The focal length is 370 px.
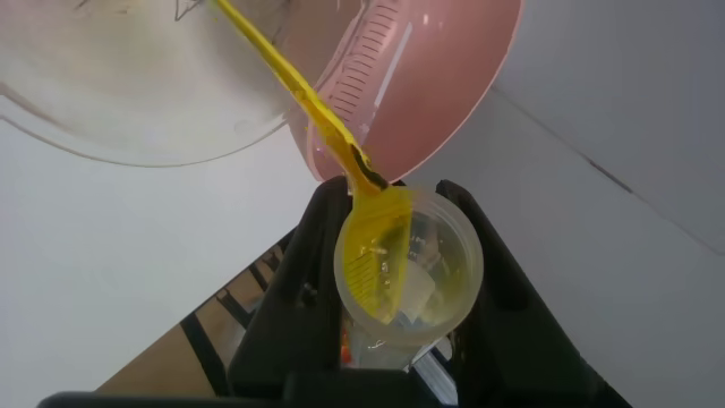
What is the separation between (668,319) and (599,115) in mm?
219

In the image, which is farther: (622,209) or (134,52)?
(622,209)

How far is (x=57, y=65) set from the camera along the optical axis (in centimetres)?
14.9

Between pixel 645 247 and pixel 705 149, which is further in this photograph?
pixel 645 247

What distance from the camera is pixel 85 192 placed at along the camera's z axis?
0.646 feet

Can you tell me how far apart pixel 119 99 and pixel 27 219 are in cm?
8.1

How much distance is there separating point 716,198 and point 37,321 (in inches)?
18.88

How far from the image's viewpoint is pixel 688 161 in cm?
26.3

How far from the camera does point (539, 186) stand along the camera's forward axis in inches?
16.72

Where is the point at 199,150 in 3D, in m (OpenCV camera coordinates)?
(-0.099, -0.036, 0.228)

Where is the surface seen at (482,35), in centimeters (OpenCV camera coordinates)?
(7.7, -10.9, 23.1)

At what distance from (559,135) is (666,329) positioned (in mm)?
219

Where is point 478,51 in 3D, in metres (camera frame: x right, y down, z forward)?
(0.077, -0.102, 0.238)

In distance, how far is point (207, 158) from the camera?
0.776ft

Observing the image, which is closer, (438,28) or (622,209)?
(438,28)

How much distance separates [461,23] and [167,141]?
192 millimetres

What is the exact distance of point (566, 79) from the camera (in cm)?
30.5

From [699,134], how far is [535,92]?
0.444 feet

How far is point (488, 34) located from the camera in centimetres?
22.8

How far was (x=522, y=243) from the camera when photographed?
461mm

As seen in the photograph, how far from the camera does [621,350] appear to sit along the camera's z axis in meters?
0.40

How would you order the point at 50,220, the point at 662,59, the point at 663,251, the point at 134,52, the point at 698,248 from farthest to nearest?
the point at 663,251, the point at 698,248, the point at 662,59, the point at 50,220, the point at 134,52

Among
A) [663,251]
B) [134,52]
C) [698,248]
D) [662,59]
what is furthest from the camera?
[663,251]
